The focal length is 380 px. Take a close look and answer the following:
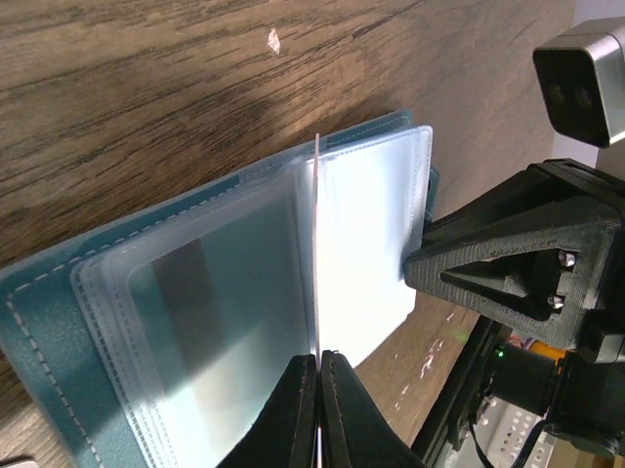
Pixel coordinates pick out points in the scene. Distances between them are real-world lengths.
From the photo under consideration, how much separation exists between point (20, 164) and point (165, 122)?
3.0 centimetres

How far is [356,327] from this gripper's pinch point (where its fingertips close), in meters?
0.058

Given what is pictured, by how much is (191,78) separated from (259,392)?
0.294 ft

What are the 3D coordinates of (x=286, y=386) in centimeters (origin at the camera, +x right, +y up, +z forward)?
(-0.6, -2.9, 7.4)

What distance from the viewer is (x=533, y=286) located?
174 mm

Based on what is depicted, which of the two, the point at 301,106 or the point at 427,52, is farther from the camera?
the point at 427,52

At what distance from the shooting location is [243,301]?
0.104m

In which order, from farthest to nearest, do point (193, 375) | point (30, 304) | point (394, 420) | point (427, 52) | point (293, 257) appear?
point (394, 420)
point (427, 52)
point (293, 257)
point (193, 375)
point (30, 304)

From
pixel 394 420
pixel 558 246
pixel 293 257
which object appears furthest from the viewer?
pixel 394 420

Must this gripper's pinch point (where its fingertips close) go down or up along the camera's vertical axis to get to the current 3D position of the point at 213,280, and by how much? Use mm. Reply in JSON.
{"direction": "up", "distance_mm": 24}

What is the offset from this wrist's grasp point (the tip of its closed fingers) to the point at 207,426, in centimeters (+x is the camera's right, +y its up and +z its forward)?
(-3.0, -1.7, 0.8)

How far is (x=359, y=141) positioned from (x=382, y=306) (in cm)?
7.1

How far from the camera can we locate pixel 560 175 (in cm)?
17.7

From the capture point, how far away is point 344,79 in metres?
0.134

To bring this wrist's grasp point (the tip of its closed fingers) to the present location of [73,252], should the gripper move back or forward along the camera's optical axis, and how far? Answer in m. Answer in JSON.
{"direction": "back", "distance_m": 0.021}

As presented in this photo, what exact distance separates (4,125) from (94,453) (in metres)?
0.071

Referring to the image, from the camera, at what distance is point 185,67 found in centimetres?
8.8

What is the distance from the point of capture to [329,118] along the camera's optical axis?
0.435 feet

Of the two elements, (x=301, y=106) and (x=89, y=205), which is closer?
(x=89, y=205)

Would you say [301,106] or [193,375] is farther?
[301,106]

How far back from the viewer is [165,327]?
0.285 ft

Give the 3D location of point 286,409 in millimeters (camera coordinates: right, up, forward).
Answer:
(-5, -29, 65)

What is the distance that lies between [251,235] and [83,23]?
5.7 cm

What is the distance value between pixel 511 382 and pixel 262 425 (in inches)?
16.61

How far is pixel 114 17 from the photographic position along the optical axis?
7.5cm

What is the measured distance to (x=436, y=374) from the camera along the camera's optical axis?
31.4 cm

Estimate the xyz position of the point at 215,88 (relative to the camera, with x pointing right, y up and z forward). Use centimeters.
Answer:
(-2.5, 3.7, 9.6)
